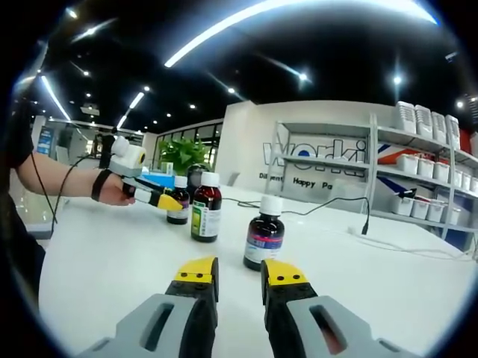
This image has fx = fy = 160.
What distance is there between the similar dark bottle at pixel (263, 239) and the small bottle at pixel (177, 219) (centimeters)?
Somewhere around 20.3 centimeters.
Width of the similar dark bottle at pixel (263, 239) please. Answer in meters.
About 0.044 meters across.
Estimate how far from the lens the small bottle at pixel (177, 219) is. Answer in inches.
Its depth is about 11.9 inches.
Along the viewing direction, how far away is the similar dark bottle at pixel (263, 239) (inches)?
The similar dark bottle at pixel (263, 239) sits about 7.2 inches away.
